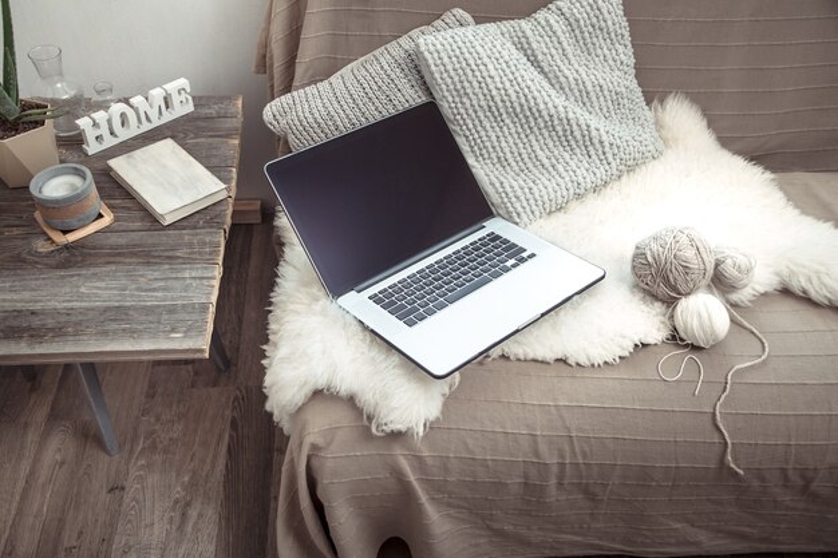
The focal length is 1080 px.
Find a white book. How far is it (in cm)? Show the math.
Pixel: (168, 181)
Endpoints: (109, 161), (222, 198)
Apparent span = sqrt((222 - 109)**2 + (198 - 161)**2) = 119 px
Physical span ~ 18.1 cm
Distance from the camera = focal length * physical span / apparent span = 1080 * 18.1 / 119 = 164.3 cm
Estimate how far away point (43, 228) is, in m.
1.568
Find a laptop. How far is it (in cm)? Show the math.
Pixel: (421, 242)
Endpoints: (297, 151), (530, 323)
Apparent span = sqrt((530 - 297)**2 + (323 - 151)**2) = 290 px
Physical span ~ 41.8 cm
Distance from the camera = focal length * physical span / apparent span = 1080 * 41.8 / 290 = 155.7 cm
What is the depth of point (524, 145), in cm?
167.5
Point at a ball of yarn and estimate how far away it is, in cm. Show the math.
Pixel: (672, 262)
Endpoints: (632, 270), (712, 254)
Apparent span = sqrt((712 - 632)**2 + (270 - 254)**2) = 82 px
Physical span ~ 11.6 cm
Distance from the camera = focal length * physical span / apparent span = 1080 * 11.6 / 82 = 152.8 cm
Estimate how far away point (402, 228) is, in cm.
158.7
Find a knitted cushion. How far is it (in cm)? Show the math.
Pixel: (359, 90)
Endpoints: (279, 133), (471, 23)
Apparent span = sqrt((471 - 279)**2 + (133 - 23)**2) = 221 px
Physical span ~ 33.9 cm
Distance from the camera = focal length * physical span / apparent span = 1080 * 33.9 / 221 = 165.7 cm
